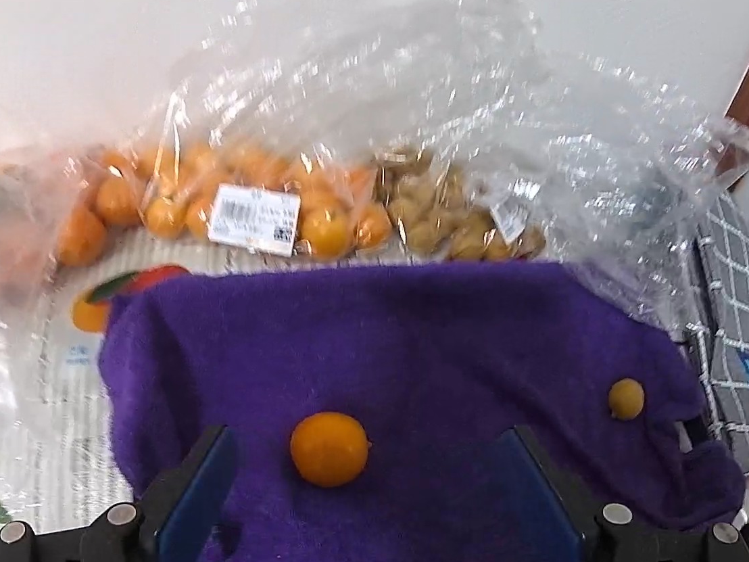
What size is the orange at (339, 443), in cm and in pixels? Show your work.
True size ≈ 3.4 cm
Edge pixels: (295, 466), (364, 431)
Size in the image = √((364 − 295)² + (466 − 431)²) = 77 px
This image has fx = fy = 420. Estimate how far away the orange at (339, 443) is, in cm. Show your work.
Distance = focal length × true size / size in the image = 420 × 3.4 / 77 = 18.5 cm
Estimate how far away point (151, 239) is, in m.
0.259
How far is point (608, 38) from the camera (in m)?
0.297
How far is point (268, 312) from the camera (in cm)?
21.3
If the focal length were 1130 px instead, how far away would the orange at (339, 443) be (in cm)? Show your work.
Distance = focal length × true size / size in the image = 1130 × 3.4 / 77 = 49.9 cm
